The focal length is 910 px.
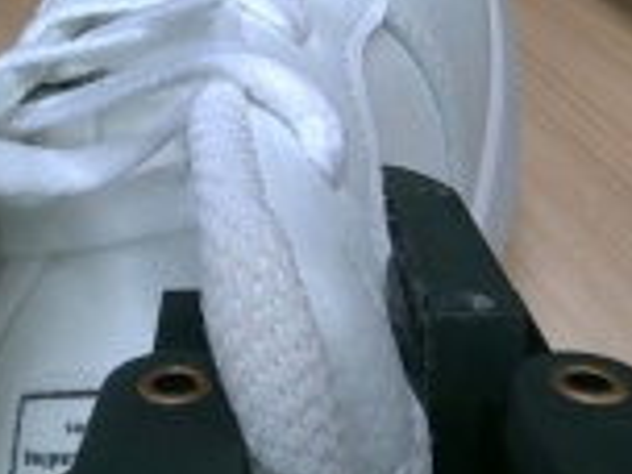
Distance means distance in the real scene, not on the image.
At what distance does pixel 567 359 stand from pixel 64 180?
66mm

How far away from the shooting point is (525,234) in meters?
0.224

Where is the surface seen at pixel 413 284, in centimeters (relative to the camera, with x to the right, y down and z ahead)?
(0.9, 0.4, 8.6)

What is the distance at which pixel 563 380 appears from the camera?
3.00 inches

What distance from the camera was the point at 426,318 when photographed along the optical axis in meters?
0.081

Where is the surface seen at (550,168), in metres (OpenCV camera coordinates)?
(0.059, -0.018, 0.232)

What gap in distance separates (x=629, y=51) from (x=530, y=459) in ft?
0.660

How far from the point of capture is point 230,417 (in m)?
0.070

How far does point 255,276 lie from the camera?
0.246 ft

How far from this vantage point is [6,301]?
125 mm

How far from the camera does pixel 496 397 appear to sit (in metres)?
0.080

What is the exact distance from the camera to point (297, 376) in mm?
71

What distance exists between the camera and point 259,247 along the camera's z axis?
7.6 centimetres

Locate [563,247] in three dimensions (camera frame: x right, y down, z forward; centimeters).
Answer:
(5.9, 0.2, 22.1)

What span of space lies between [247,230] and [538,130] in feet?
0.576
